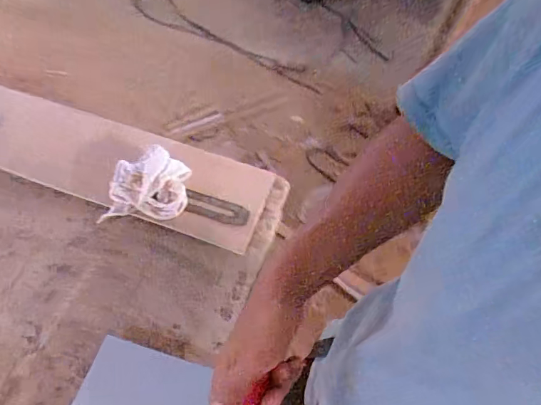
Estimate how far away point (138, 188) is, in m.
0.709
